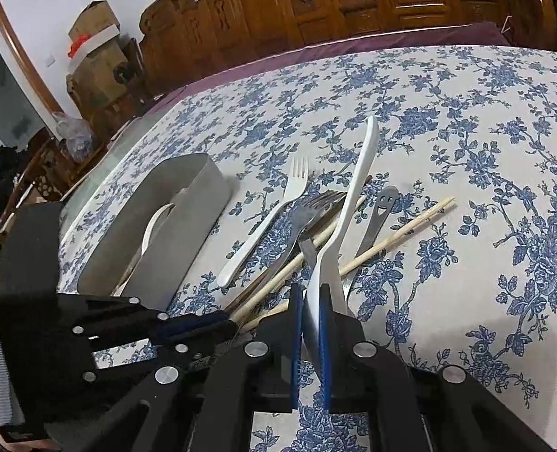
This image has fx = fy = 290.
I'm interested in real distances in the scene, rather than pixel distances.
**Can you estimate how far the point at (314, 421) is from the point at (440, 273)? Answer in a sentence.**
The distance from the point at (440, 273) to the point at (314, 421) is 5.0 inches.

**What distance is the point at (440, 273) from the camera at? Answer in a sentence.**
The point at (440, 273) appears at a camera distance of 6.7 inches.

**distance from camera to the point at (120, 72)? Answer in a sentence.**
The point at (120, 72) appears at a camera distance of 57.5 inches.

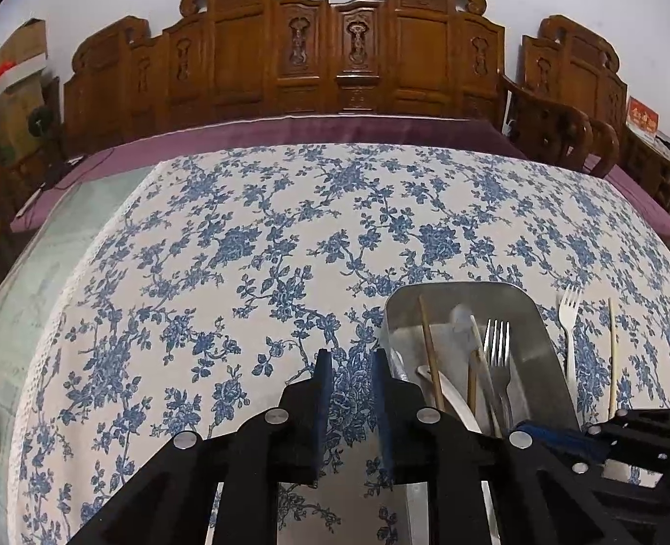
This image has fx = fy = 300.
**Can you estimate how far the point at (323, 516) is from the point at (348, 494)? Answer in a sentence.**
The distance from the point at (348, 494) to the point at (323, 516) is 0.9 inches.

**What distance is the point at (323, 516) from the camera at? Answer in a sentence.**
The point at (323, 516) appears at a camera distance of 5.8 inches.

**distance from camera to the point at (413, 329)? Answer in a sentence.**
The point at (413, 329) appears at a camera distance of 9.6 inches.

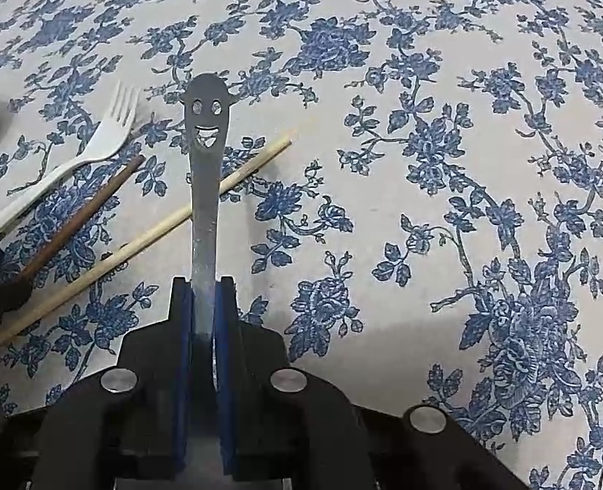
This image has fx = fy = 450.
**Can you estimate how far the point at (4, 57) is from the point at (175, 108)? Answer in a sentence.**
The distance from the point at (175, 108) to the point at (4, 57) is 7.4 inches.

**What distance is the point at (258, 308) from the camera at? Answer in a sentence.**
The point at (258, 308) appears at a camera distance of 7.3 inches.

**distance from camera to the point at (175, 108)? Answer in a sentence.**
The point at (175, 108) appears at a camera distance of 9.6 inches.

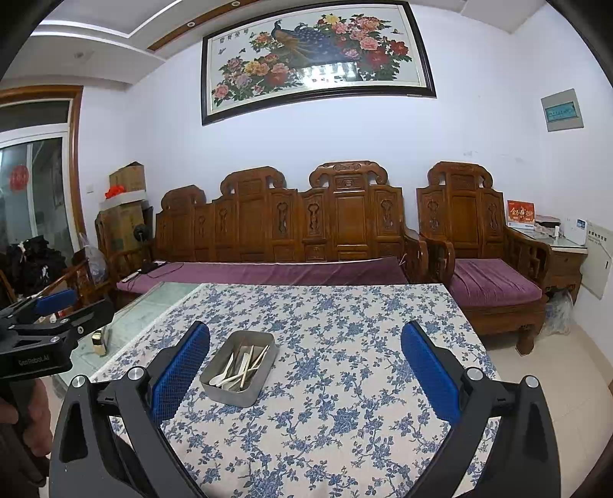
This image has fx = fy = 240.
**Can you estimate how far the point at (458, 140) is from the point at (440, 338)? Answer in a sentence.**
The distance from the point at (440, 338) to the point at (458, 140) is 55.8 inches.

**What distance is the point at (234, 322) from the camera at? Answer in a sentence.**
The point at (234, 322) appears at a camera distance of 28.7 inches.

**distance from camera to the point at (471, 123)? Answer in a sentence.**
The point at (471, 123) appears at a camera distance of 45.3 inches.

